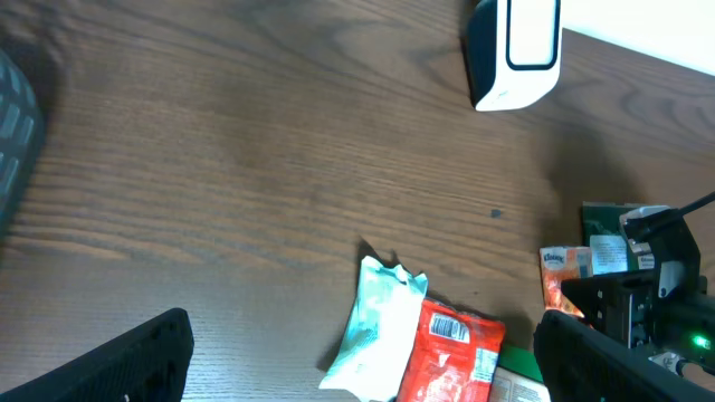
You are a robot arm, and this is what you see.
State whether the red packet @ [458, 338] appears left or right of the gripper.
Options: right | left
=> right
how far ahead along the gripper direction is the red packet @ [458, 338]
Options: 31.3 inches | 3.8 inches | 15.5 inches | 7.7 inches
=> 7.7 inches
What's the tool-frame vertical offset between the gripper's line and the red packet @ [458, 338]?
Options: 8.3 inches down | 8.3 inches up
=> 8.3 inches down
